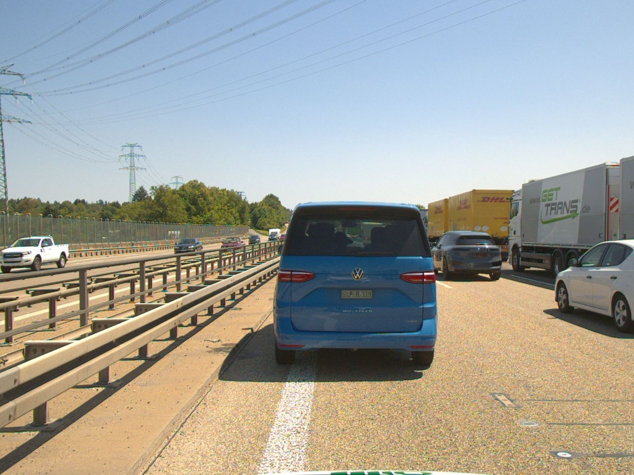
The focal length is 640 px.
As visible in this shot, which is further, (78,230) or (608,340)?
(78,230)

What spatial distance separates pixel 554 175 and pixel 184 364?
1890 cm

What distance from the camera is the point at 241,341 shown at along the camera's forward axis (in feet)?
29.2

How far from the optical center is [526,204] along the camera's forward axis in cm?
2648

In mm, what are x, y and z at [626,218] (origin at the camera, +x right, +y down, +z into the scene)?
(8598, -508, 17418)

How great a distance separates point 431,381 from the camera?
6.73 metres

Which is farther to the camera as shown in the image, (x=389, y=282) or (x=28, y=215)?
(x=28, y=215)

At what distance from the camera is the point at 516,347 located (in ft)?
28.8

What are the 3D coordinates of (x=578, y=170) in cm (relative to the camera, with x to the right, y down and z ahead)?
(866, -214, 2083)

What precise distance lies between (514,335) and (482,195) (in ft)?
93.7

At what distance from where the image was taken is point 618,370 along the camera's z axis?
7.31 meters

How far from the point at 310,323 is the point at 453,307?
7.52m

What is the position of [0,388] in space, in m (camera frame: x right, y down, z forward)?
(-1.64, 0.75, 3.41)

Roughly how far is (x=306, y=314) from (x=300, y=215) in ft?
3.35

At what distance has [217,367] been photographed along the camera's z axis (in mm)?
6942

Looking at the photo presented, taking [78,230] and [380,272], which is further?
[78,230]

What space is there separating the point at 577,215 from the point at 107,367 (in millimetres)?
18944

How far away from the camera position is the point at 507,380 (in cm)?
684

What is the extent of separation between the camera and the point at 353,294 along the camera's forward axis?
6875mm

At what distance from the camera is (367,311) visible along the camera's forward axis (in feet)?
22.2

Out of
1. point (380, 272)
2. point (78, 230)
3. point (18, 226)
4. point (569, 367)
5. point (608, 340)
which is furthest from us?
point (78, 230)

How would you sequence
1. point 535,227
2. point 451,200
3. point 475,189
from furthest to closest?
1. point 451,200
2. point 475,189
3. point 535,227

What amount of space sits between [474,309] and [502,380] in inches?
263
